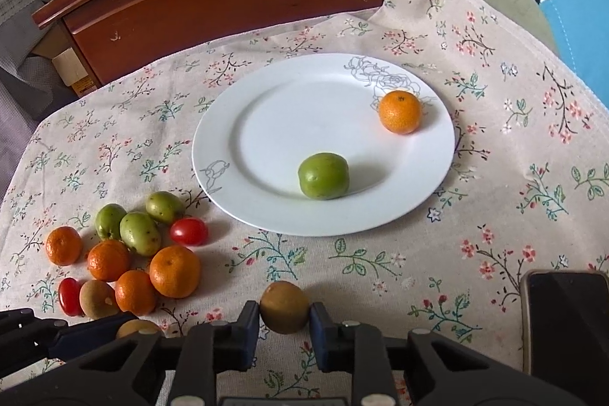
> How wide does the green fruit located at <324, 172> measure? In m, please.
0.031 metres.
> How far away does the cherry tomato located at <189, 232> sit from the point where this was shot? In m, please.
0.209 metres.
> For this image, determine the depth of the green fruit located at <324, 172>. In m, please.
0.192 metres.
